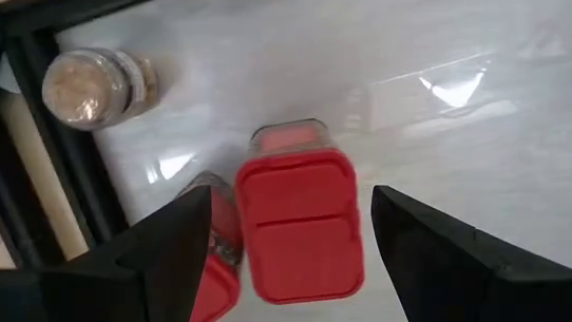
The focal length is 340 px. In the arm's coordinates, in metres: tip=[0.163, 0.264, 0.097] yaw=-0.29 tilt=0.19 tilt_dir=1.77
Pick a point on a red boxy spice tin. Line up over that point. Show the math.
Red boxy spice tin: pixel (296, 178)
Where the gripper would land: (295, 180)
Offset right in the picture ≈ 0.000 m
Offset up in the picture ≈ 0.001 m
Picture right, in the arm's axes = (cos(yaw), sin(yaw)) = (cos(-0.29), sin(-0.29)) = (0.958, -0.286)
Picture up, in the arm's axes = (-sin(yaw), cos(yaw)) = (0.286, 0.958)
Move = offset right * picture right + offset up * picture up = 0.000 * (0.958, -0.286) + 0.001 * (0.286, 0.958) = (0.000, 0.001) m
Target = tip + move = (0.163, 0.264) + (0.000, 0.001) = (0.163, 0.265) m
Distance to move = sqrt(0.000^2 + 0.001^2) = 0.001 m
Lined up already (within 0.02 m)? 0.001 < 0.02, so yes
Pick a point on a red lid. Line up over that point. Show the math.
Red lid: pixel (217, 287)
Where the gripper would land: (295, 180)
Offset right in the picture ≈ -0.032 m
Offset up in the picture ≈ -0.047 m
Picture right, in the arm's axes = (cos(yaw), sin(yaw)) = (cos(-0.29), sin(-0.29)) = (0.958, -0.286)
Picture up, in the arm's axes = (-sin(yaw), cos(yaw)) = (0.286, 0.958)
Move = offset right * picture right + offset up * picture up = -0.032 * (0.958, -0.286) + (-0.047) * (0.286, 0.958) = (-0.044, -0.036) m
Target = tip + move = (0.163, 0.264) + (-0.044, -0.036) = (0.119, 0.228) m
Distance to move = sqrt((-0.044)^2 + (-0.036)^2) = 0.057 m
Lined up already (within 0.02 m)? 0.057 >= 0.02, so no
